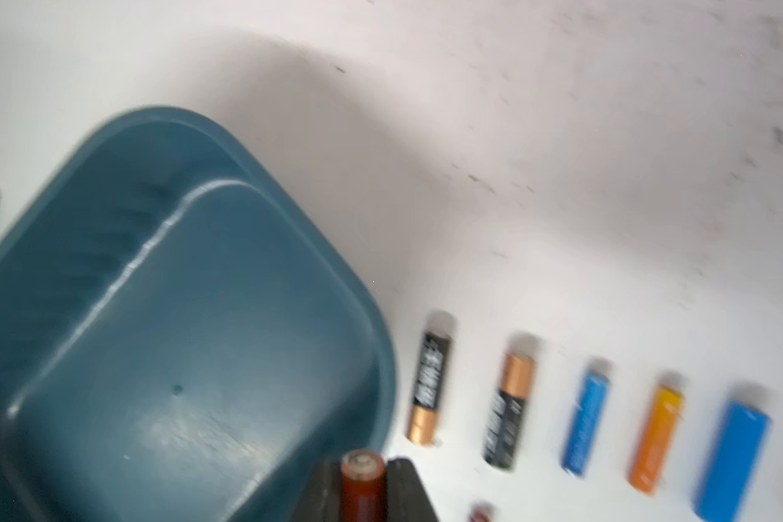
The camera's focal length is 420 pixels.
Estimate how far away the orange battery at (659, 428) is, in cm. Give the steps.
True size ~ 4.4 cm
Edge pixels: (639, 489), (673, 390)
Size in pixels = sqrt((673 - 639)**2 + (489 - 390)**2) = 105 px
Depth = focal length * true size / size in pixels = 420 * 4.4 / 105 = 17.6 cm
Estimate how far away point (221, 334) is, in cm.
22.2
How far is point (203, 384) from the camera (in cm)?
22.4
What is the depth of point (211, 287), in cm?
22.4
